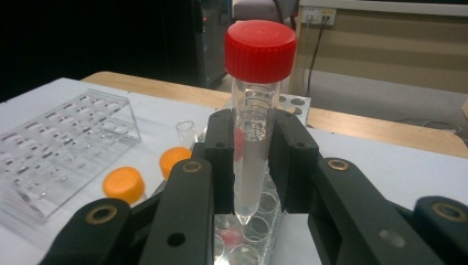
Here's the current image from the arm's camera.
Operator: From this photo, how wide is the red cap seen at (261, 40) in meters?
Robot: 0.018m
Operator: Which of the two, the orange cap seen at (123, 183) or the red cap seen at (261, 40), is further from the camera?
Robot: the orange cap
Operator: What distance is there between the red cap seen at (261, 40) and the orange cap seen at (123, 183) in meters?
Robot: 0.111m
